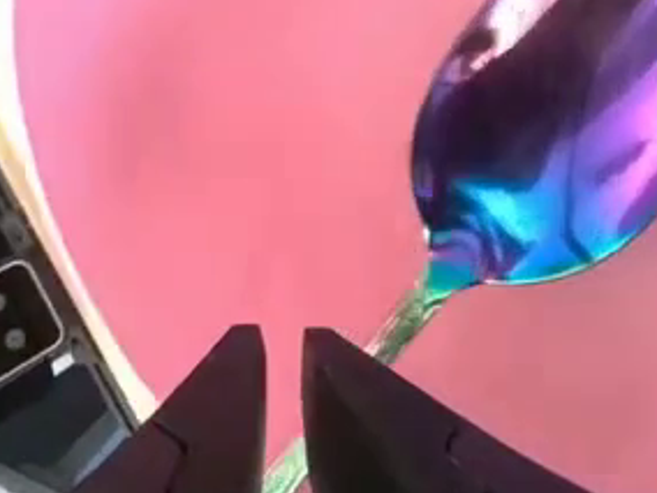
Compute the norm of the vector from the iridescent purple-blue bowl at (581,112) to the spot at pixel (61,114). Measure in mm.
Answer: about 98 mm
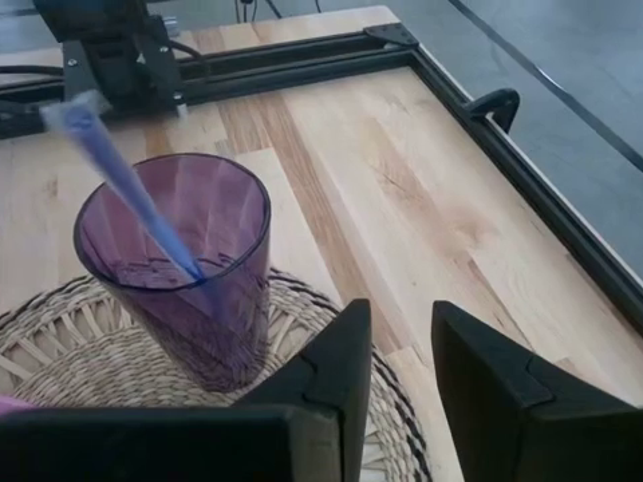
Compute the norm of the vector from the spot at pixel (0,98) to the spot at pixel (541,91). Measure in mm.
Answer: about 2193 mm
